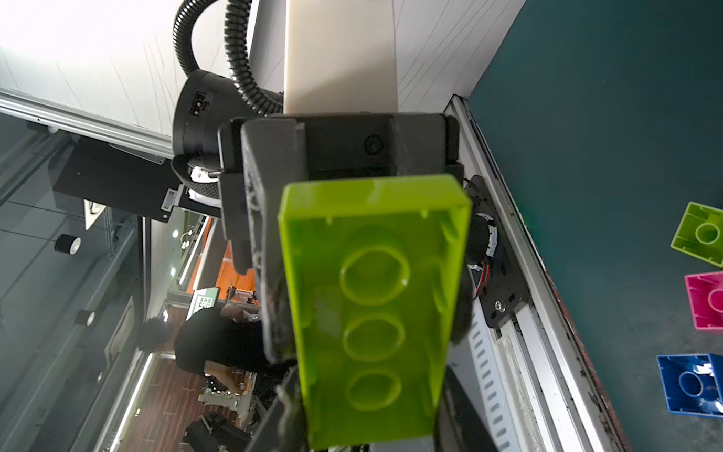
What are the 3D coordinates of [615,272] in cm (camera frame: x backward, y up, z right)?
(-29.9, -3.4, 21.3)

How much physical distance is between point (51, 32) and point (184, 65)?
621mm

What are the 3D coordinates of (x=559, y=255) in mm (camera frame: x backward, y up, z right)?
(-356, -26, 198)

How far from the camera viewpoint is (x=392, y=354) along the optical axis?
0.079m

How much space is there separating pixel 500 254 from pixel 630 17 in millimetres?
259

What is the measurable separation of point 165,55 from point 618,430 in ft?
2.397

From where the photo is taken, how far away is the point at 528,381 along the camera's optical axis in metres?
0.363

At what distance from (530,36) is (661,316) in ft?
1.216

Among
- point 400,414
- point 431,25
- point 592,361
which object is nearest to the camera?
point 400,414

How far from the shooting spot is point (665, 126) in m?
0.279

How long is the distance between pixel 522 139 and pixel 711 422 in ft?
0.994

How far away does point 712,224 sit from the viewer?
22.4 centimetres

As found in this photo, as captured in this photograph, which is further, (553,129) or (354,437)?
(553,129)

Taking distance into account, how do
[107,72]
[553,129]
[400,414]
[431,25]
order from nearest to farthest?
[400,414]
[553,129]
[431,25]
[107,72]

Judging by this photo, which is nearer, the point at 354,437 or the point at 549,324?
the point at 354,437

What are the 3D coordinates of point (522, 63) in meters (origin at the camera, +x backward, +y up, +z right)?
(-0.472, 0.213, 0.226)

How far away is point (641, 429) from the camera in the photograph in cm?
26.4

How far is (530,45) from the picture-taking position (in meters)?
0.465

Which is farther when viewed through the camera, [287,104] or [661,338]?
[661,338]

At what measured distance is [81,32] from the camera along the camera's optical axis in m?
0.559

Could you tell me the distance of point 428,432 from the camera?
0.091 meters

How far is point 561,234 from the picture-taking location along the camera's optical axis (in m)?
0.358

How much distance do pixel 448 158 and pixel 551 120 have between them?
1.118 feet
